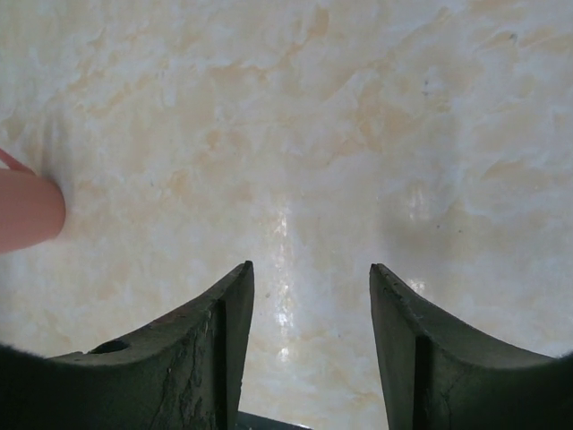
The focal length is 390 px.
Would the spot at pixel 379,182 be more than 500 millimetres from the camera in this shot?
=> Nope.
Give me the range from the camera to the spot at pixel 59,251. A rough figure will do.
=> 40 centimetres.
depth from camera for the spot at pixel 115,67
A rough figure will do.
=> 35 centimetres.
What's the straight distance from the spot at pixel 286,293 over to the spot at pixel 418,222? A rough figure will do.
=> 10 centimetres.
